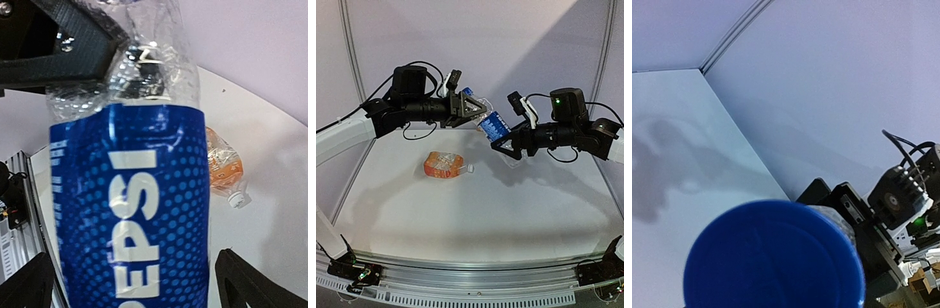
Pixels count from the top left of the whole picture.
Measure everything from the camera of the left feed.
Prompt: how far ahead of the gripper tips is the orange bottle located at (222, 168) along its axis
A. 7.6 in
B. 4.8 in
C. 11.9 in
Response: C

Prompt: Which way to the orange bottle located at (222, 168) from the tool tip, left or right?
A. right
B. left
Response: A

